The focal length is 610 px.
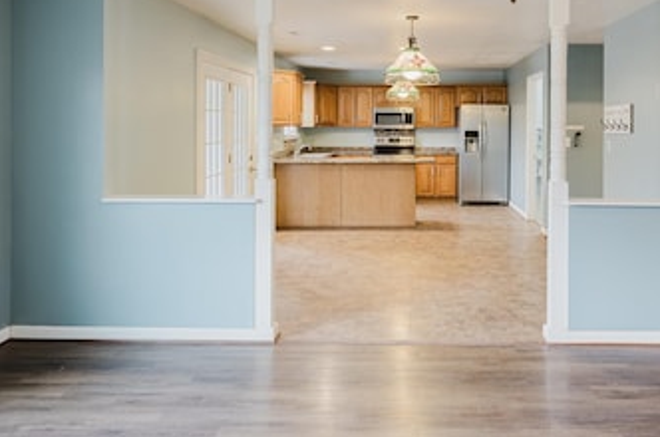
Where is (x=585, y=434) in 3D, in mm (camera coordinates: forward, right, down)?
(2693, 1129, 939)

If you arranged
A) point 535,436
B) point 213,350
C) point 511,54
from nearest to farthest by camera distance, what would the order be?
point 535,436
point 213,350
point 511,54

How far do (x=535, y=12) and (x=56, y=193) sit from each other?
3.87 m

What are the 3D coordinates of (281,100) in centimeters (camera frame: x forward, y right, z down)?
(864, -66, -169)

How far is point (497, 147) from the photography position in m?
9.63

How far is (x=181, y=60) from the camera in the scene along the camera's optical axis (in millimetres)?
5208

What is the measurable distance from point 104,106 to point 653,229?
3.51 meters

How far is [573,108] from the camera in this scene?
6.90 m

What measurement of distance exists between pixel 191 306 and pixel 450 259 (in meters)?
2.91

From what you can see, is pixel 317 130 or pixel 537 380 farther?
pixel 317 130

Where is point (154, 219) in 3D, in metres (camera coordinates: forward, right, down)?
(4.03, -1.07, -0.02)

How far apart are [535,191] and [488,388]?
542 cm

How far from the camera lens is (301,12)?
5.07 meters

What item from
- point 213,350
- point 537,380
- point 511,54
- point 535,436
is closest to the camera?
point 535,436

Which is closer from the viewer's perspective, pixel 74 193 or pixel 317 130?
pixel 74 193

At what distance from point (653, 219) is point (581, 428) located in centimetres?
152

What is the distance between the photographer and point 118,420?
3.08 meters

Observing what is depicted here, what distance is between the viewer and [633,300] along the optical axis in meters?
3.68

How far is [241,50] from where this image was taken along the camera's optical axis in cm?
671

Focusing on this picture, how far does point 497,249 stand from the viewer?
6489 mm

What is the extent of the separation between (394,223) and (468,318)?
147 inches

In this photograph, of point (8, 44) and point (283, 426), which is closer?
point (283, 426)

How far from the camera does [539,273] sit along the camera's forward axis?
546cm
